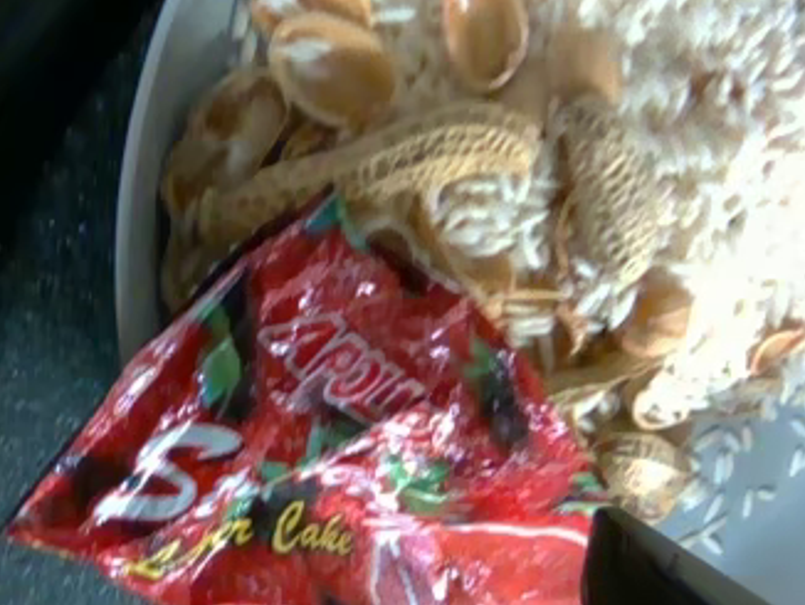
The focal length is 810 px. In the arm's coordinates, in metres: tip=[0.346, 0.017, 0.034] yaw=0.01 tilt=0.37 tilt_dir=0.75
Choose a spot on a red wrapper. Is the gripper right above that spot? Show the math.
Red wrapper: at (322, 470)
Spot straight below the gripper: (268, 519)
Gap right in the picture ≈ 0.006 m
Gap up in the picture ≈ 0.007 m
Picture right, in the arm's axes = (cos(yaw), sin(yaw)) = (cos(0.01), sin(0.01)) = (1.000, 0.010)
Picture up, in the arm's axes = (-sin(yaw), cos(yaw)) = (-0.010, 1.000)
Move = gap right · picture right + gap up · picture up = 0.006 · (1.000, 0.010) + 0.007 · (-0.010, 1.000) = (0.006, 0.007) m
Target = tip + move = (0.346, 0.017) + (0.006, 0.007) = (0.352, 0.024) m
Distance to move = √(0.006² + 0.007²) = 0.009 m
Lined up (within 0.02 m)? 0.009 < 0.02, so yes
